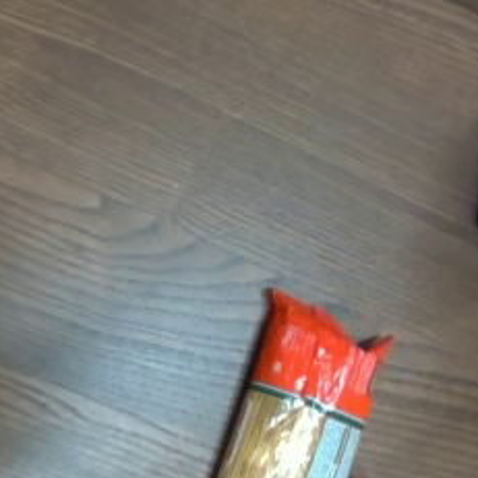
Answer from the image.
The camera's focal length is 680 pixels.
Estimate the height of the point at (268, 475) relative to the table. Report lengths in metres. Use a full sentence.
Measured up from the table, the point at (268, 475) is at 0.032 meters.
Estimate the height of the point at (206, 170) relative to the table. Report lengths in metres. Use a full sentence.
Relative to the table, the height of the point at (206, 170) is 0.000 meters.
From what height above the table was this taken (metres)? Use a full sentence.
The lens's height over the table is 0.424 meters.
